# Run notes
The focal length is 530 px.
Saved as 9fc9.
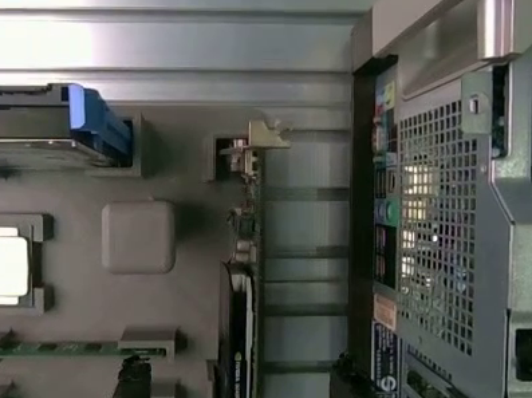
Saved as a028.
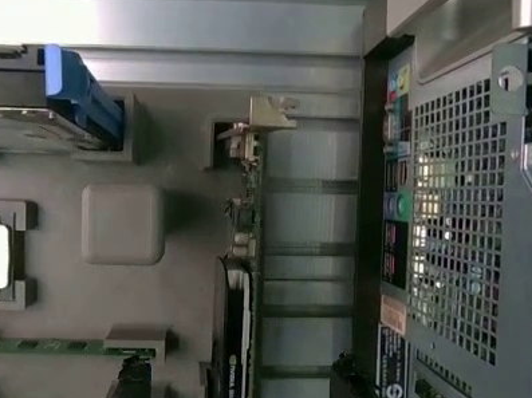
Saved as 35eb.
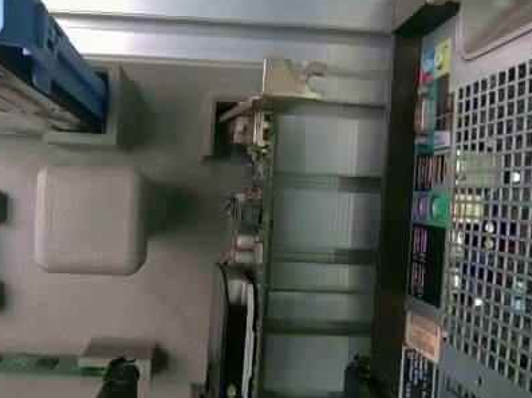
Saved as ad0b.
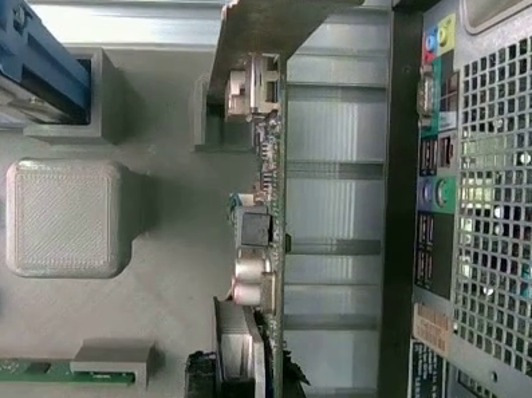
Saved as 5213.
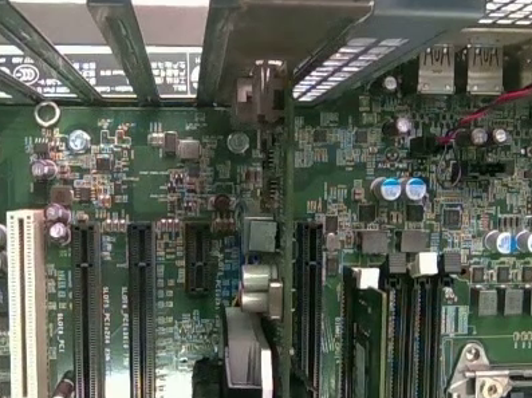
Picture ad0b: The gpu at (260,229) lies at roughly 143 mm from the camera.
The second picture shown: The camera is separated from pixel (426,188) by 270 mm.
